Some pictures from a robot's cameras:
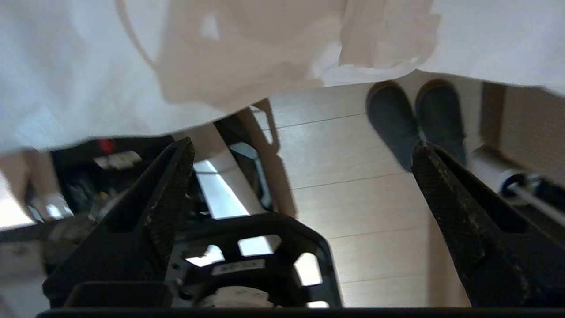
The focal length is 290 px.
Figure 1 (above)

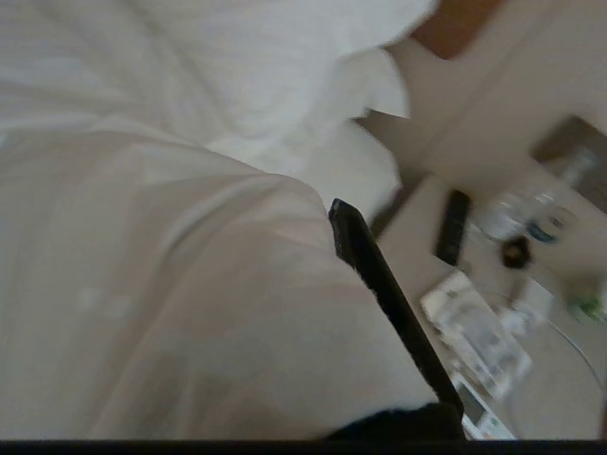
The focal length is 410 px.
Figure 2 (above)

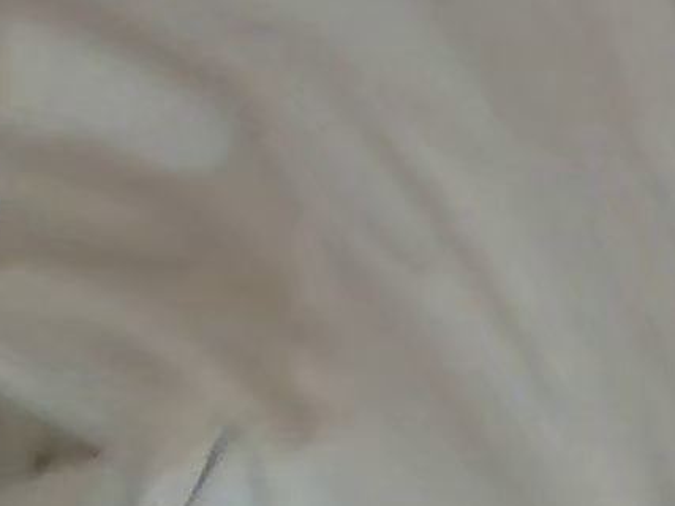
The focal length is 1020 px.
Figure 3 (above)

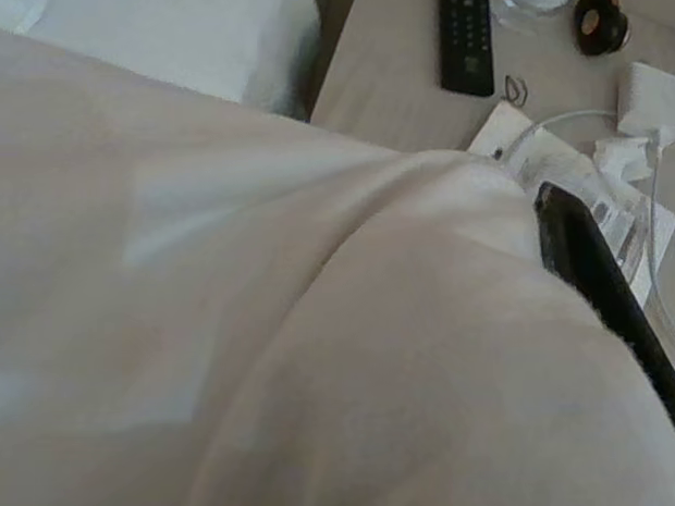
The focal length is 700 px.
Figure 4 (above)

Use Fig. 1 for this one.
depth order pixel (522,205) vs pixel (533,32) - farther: pixel (522,205)
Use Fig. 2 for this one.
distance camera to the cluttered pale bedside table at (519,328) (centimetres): 68
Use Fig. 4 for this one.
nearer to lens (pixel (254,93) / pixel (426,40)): pixel (254,93)
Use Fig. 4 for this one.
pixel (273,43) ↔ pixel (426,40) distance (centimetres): 15
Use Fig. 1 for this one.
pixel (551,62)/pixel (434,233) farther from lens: pixel (434,233)
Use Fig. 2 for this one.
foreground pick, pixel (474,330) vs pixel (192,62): pixel (192,62)
